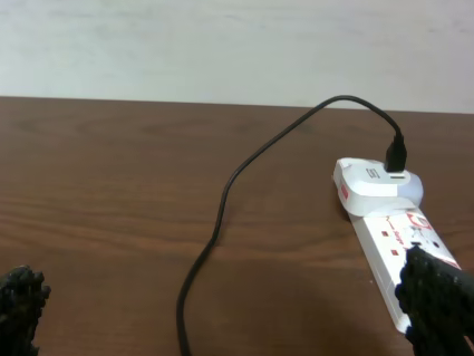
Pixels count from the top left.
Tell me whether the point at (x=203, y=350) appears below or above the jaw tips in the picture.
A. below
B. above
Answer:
A. below
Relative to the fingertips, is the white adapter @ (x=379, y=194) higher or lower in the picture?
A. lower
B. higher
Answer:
B. higher
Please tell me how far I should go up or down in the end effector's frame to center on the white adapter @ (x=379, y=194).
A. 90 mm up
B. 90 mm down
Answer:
B. 90 mm down
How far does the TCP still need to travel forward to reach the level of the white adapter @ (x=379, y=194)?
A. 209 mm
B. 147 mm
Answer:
A. 209 mm
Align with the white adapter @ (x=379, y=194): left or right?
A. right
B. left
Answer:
A. right
